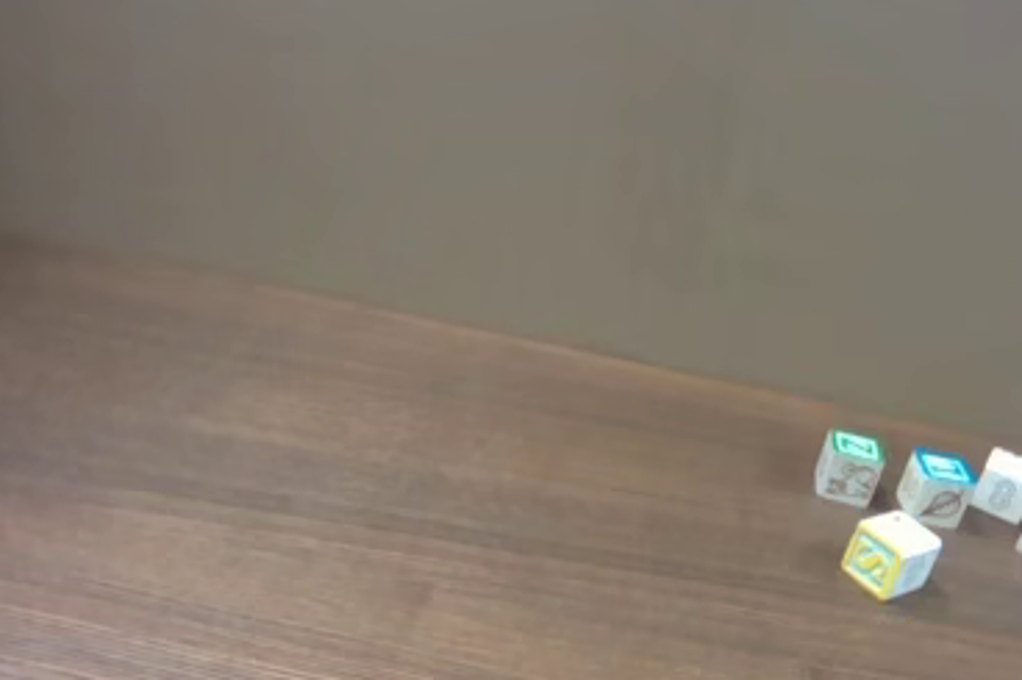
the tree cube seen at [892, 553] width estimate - 1.6 in
